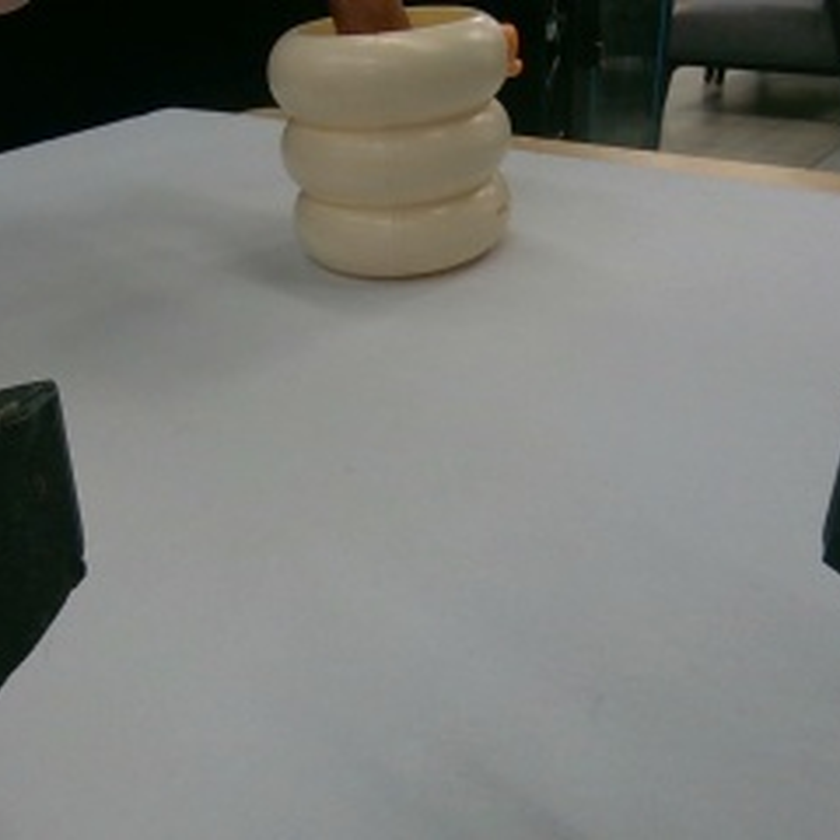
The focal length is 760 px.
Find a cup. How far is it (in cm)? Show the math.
Position in the image: (393, 141)
Endpoints: (286, 160), (510, 121)
Apparent size = √((510 - 286)² + (160 - 121)²) = 227 px
Actual size ≈ 9.8 cm
Depth = focal length × actual size / apparent size = 760 × 9.8 / 227 = 32.8 cm
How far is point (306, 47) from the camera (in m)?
0.30
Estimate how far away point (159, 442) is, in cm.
25.1
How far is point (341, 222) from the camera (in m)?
0.33
